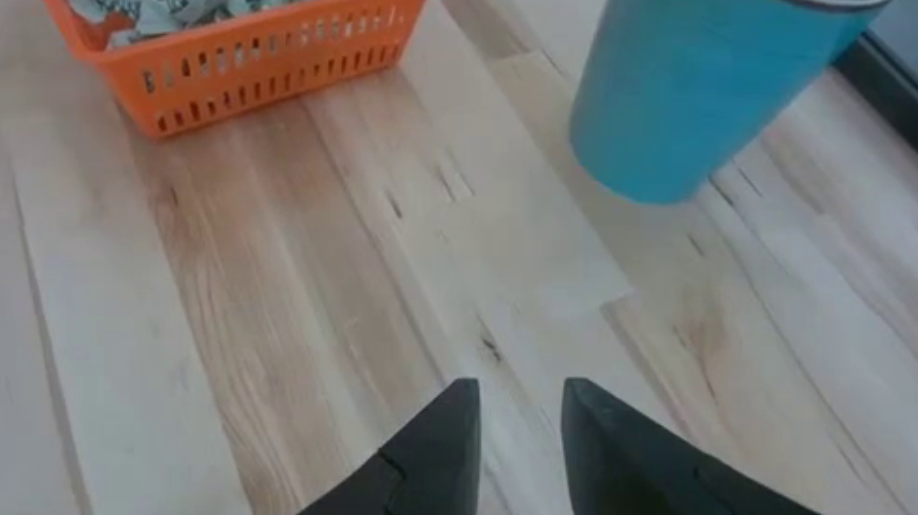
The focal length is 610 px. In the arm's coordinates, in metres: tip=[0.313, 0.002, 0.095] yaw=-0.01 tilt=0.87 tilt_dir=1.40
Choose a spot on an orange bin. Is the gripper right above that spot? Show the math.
Orange bin: at (191, 77)
Going straight down, the gripper lands at: (435, 506)
Offset right in the picture ≈ -0.105 m
Offset up in the picture ≈ 0.150 m
Picture right, in the arm's axes = (cos(yaw), sin(yaw)) = (cos(-0.01), sin(-0.01)) = (1.000, -0.010)
Picture up, in the arm's axes = (-sin(yaw), cos(yaw)) = (0.010, 1.000)
Move = offset right × picture right + offset up × picture up = -0.105 × (1.000, -0.010) + 0.150 × (0.010, 1.000) = (-0.103, 0.151) m
New position = tip + move = (0.313, 0.002) + (-0.103, 0.151) = (0.210, 0.153) m
Length of the move = √((-0.103)² + 0.151²) = 0.183 m
Lined up (within 0.02 m)? 0.183 ≥ 0.02, so no
